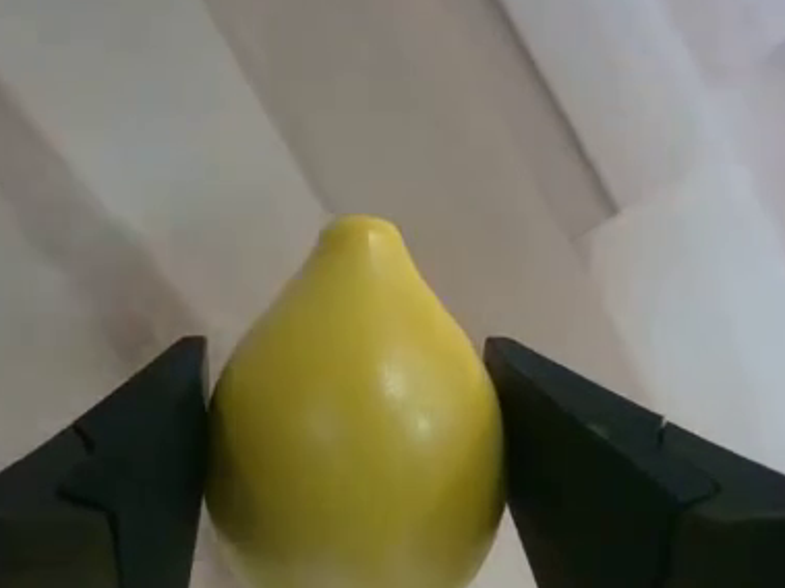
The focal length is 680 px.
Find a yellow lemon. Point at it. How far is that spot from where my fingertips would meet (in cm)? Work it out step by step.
Where the fingertips would meet: pixel (364, 366), depth ~ 10.9 cm
Yellow lemon: pixel (355, 485), depth ~ 8.3 cm
Forward = object depth - fingertip depth = 8.3 - 10.9 = -2.6 cm
Right of the fingertips ~ -0.4 cm
Down from the fingertips ~ 1.0 cm
Distance = sqrt(forward**2 + right**2 + down**2) = sqrt((-2.6)**2 + (-0.4)**2 + 1.0**2) = 2.8 cm
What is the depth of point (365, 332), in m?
0.088
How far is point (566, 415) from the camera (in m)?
0.079
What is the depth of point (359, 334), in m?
0.088
